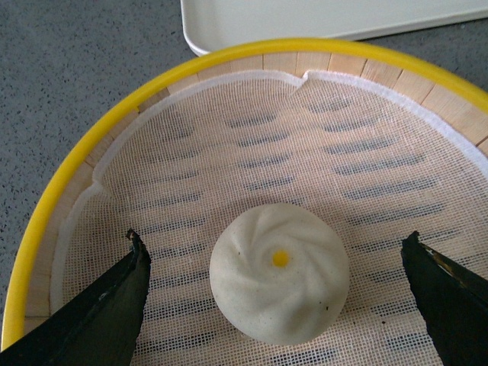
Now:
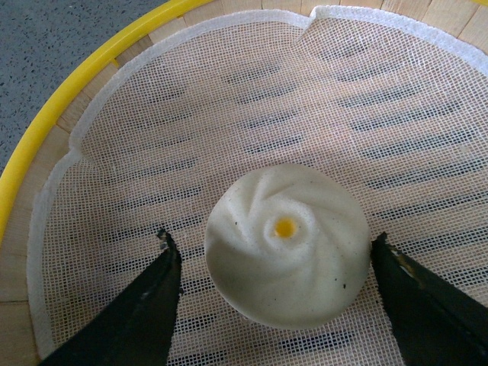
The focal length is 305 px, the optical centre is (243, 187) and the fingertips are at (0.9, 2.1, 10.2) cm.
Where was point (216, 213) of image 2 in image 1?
[221, 244]
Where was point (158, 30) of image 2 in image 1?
[175, 83]
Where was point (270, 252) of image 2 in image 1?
[268, 279]
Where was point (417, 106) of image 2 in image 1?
[390, 156]
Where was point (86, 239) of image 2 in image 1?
[101, 261]
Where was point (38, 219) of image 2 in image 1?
[62, 242]
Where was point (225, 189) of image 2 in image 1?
[226, 221]
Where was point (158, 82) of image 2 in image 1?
[171, 125]
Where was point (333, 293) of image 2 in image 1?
[318, 314]
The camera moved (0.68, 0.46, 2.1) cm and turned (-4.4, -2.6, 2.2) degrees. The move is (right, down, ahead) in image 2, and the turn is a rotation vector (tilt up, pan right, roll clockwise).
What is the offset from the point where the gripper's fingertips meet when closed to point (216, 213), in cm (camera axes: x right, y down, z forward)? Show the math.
Match in image 1: (221, 244)
Lens distortion: small
With the camera's turn undone = (221, 244) rotated by (4.4, 2.6, -2.2) degrees = (237, 220)
Shift in x = 237 - 216 = 21 px
Pixels from centre = 237 - 243 = -6 px
Depth = (focal length * move right - pixels from centre * move ahead) / shift = (305 * 0.68 - (-6) * 2.1) / 21 = (207.4 - (-12.6)) / 21 = 220 / 21 = 10.5 cm
Right of the camera = (x - centre x) * depth / focal length = (216 - 243) * 10.5 / 305 = -0.9 cm
Down from the camera = (y - centre y) * depth / focal length = (213 - 187) * 10.5 / 305 = 0.9 cm
From the fingertips = (right, down, depth) - fingertips = (-0.9, 0.9, 10.5) - (0.9, 2.1, 10.2) = (-1.8, -1.2, 0.3) cm
Between the fingers? maybe
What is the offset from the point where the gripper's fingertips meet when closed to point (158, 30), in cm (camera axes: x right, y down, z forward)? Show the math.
Match in image 1: (175, 83)
Lens distortion: small
With the camera's turn undone = (175, 83) rotated by (4.4, 2.6, -2.2) degrees = (183, 60)
Shift in y = 60 - 30 = 30 px
Pixels from centre = 60 - 187 = -127 px
Depth = (focal length * move down - pixels from centre * move ahead) / shift = (305 * 0.46 - (-127) * 2.1) / 30 = (140.3 - (-266.7)) / 30 = 407 / 30 = 13.6 cm
Right of the camera = (x - centre x) * depth / focal length = (158 - 243) * 13.6 / 305 = -3.8 cm
Down from the camera = (y - centre y) * depth / focal length = (30 - 187) * 13.6 / 305 = -7.0 cm
From the fingertips = (right, down, depth) - fingertips = (-3.8, -7.0, 13.6) - (0.9, 2.1, 10.2) = (-4.7, -9.1, 3.4) cm
Between the fingers? no
